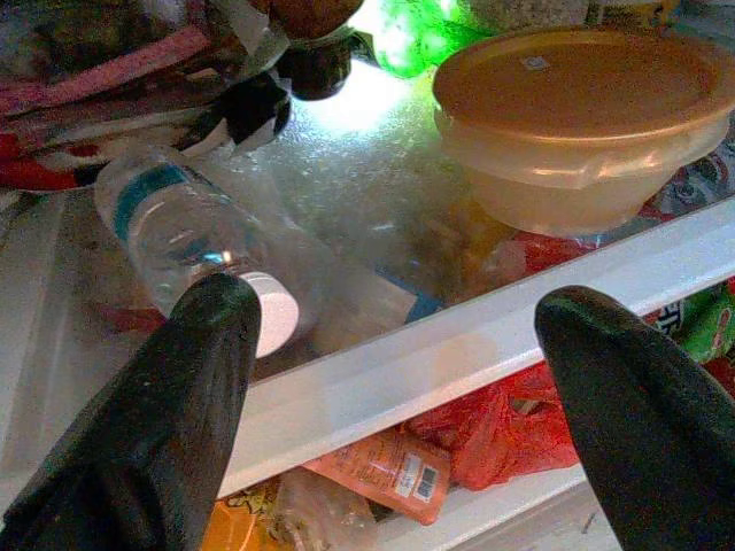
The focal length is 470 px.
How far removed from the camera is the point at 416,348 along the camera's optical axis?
0.185m

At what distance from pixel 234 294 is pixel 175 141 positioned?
0.893 ft

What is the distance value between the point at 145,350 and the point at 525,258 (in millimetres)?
262

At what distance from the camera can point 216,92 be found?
0.315 meters

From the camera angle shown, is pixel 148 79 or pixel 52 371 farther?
pixel 148 79

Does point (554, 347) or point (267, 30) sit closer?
point (554, 347)

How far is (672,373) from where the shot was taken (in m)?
0.067

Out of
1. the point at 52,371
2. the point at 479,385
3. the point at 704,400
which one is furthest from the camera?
the point at 52,371

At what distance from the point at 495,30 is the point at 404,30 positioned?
75 mm

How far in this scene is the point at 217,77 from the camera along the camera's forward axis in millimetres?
311

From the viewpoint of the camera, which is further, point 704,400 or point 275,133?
point 275,133

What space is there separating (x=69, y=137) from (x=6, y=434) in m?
0.184

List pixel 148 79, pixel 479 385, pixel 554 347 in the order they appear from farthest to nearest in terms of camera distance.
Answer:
pixel 148 79 → pixel 479 385 → pixel 554 347

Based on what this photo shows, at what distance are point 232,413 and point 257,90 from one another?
0.301 metres

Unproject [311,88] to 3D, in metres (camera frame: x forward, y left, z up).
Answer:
(0.378, 0.050, 0.151)

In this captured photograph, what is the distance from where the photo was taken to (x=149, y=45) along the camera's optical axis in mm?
278

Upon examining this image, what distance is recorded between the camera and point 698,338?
0.999 ft

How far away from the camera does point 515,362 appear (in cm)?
17.4

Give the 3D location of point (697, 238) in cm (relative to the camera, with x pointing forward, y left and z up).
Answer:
(20.6, -14.4, 1.6)

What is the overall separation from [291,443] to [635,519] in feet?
0.368

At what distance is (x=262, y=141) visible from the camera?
1.088 feet

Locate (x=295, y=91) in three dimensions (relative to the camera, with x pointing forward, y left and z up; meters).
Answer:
(0.379, 0.064, 0.149)

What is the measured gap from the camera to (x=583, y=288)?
0.316 ft
